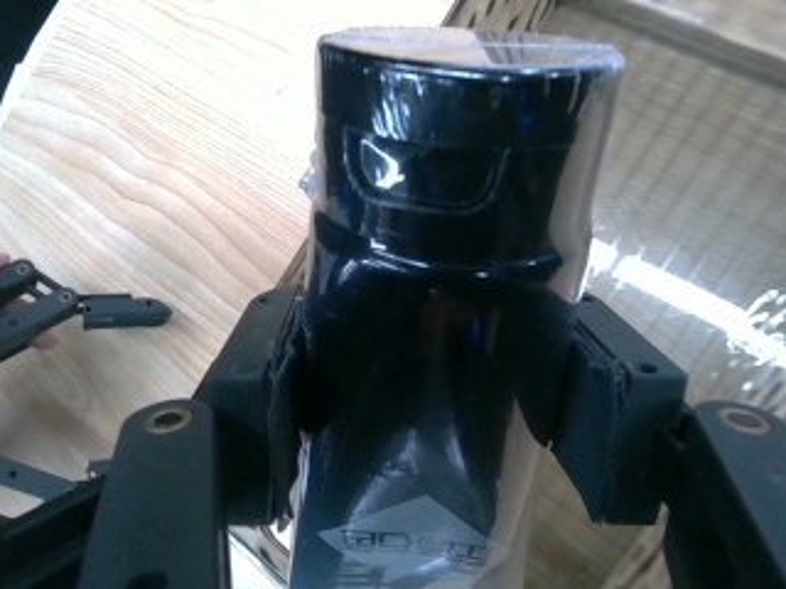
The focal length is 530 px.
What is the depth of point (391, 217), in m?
0.068
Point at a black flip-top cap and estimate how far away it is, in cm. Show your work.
Position in the image: (431, 87)
Endpoints: (319, 83), (589, 91)
Apparent size = √((589 − 319)² + (91 − 83)²) = 270 px
Real size ≈ 3.3 cm
Depth = focal length × real size / apparent size = 530 × 3.3 / 270 = 6.5 cm
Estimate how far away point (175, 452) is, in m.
0.063
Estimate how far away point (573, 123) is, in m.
0.063
